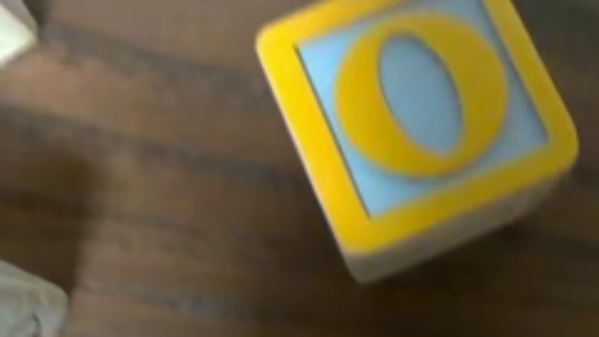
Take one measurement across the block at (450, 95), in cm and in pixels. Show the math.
Actual span ≈ 2.9 cm
Opposite edges: (303, 161), (538, 56)
Apparent span = √((538 − 303)² + (161 − 56)²) = 257 px
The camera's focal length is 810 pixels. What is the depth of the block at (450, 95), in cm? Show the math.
Distance = focal length × actual span ÷ apparent span = 810 × 2.9 ÷ 257 = 9.1 cm
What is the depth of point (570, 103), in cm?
12.2
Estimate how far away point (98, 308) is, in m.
0.120
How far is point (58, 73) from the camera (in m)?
0.128
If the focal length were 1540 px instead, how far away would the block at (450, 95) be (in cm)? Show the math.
Distance = focal length × actual span ÷ apparent span = 1540 × 2.9 ÷ 257 = 17.4 cm
